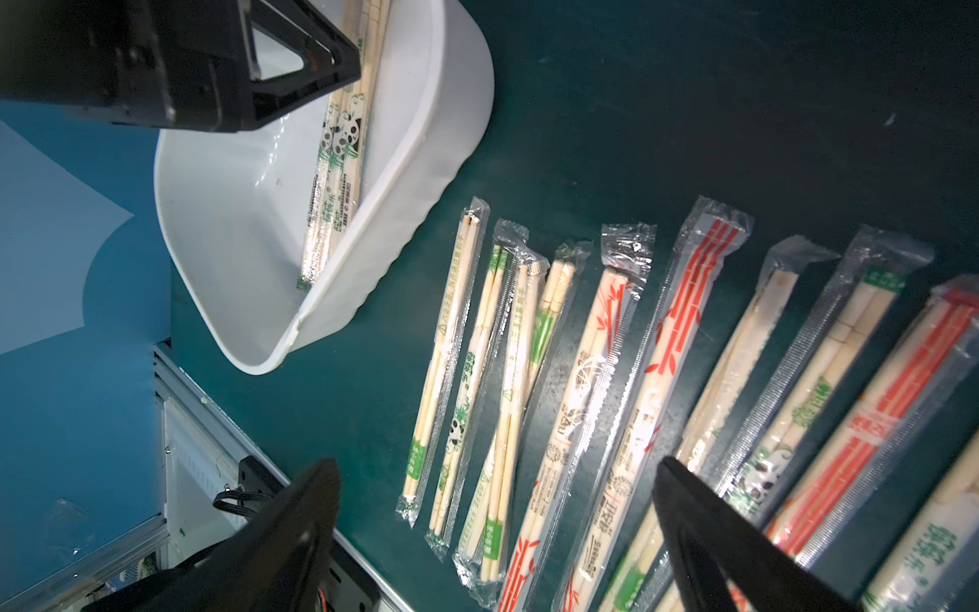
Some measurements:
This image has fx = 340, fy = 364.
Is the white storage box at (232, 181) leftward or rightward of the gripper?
left

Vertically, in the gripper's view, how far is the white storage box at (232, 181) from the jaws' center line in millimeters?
up by 42

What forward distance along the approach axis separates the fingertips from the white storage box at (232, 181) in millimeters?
198

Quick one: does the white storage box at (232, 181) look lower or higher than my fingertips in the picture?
higher

